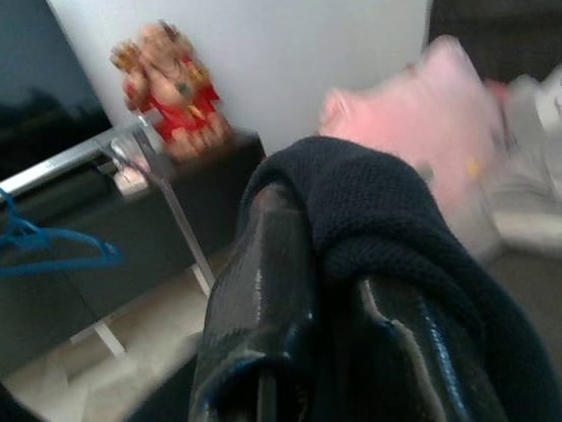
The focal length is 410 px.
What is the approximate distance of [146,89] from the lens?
137.4 cm

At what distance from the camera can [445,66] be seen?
83.3 cm

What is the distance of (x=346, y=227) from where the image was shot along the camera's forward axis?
0.207 feet

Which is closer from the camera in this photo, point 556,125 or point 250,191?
point 250,191

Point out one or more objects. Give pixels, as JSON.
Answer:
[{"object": "rail", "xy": [55, 166]}]

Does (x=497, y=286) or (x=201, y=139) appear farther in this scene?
(x=201, y=139)

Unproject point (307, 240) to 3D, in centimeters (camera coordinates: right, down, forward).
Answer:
(0.4, 0.5, 6.5)

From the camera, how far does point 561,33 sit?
864mm

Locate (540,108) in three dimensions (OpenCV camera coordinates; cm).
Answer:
(47.6, -18.8, 74.9)

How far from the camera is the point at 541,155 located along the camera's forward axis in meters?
0.645

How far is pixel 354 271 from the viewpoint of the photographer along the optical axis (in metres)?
0.061

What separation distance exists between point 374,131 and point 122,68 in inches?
37.93

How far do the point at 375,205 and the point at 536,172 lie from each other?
70.2 cm

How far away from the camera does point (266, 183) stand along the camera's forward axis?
10.7cm

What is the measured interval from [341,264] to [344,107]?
79.5 cm

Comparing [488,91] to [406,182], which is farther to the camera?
[488,91]

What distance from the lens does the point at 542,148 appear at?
2.122 feet

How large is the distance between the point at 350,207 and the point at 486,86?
35.06 inches
